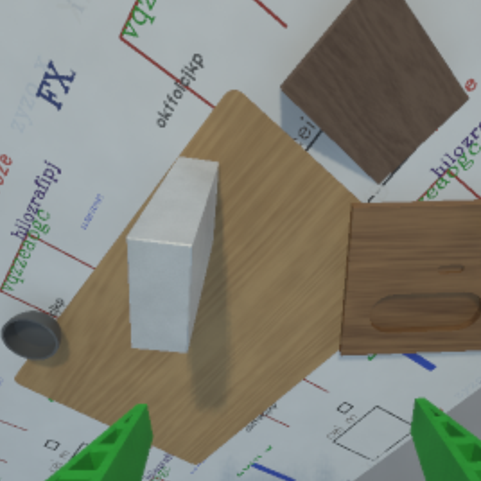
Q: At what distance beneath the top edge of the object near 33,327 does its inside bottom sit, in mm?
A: 15
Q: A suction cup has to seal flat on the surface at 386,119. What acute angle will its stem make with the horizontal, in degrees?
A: 77
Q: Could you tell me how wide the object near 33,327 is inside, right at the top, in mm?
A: 48
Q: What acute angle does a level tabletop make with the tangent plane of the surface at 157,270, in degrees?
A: 0
